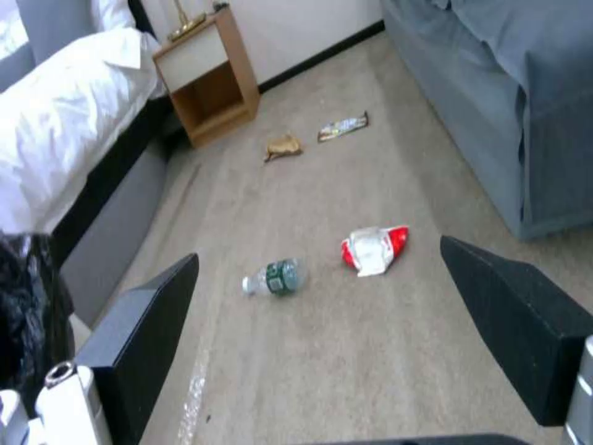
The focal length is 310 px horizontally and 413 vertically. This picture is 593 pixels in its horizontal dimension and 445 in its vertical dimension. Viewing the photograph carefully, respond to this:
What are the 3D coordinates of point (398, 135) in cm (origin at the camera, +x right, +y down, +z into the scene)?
(34.3, -21.1, 102.9)

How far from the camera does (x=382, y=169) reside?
37.19 inches

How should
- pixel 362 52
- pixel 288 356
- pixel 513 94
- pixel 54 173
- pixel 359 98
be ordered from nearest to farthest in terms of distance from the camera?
pixel 513 94 < pixel 288 356 < pixel 54 173 < pixel 359 98 < pixel 362 52

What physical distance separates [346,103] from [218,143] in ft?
2.540

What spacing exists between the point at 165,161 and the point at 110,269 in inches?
32.29

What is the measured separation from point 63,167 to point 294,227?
0.775 m

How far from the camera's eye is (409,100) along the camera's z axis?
1.148 metres

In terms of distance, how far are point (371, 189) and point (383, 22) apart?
1249 millimetres

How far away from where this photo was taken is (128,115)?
136.9cm

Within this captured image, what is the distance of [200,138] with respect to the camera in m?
1.821

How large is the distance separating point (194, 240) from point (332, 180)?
0.545m

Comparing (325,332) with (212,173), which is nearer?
(325,332)

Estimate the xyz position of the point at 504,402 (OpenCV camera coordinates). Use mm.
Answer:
(310, 205, 450)

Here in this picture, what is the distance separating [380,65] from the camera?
4.877 feet

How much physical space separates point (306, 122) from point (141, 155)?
81.7 centimetres

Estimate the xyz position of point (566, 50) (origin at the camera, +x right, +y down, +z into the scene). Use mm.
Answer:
(352, -165, 396)

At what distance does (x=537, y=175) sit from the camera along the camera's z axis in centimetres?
45.4

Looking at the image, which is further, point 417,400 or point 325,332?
point 325,332

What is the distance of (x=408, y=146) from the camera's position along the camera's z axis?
96.8 centimetres

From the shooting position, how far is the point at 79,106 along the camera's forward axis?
1.129m

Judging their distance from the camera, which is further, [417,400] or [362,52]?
[362,52]

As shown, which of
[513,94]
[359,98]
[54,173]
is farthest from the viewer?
[359,98]

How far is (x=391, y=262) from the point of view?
702 millimetres
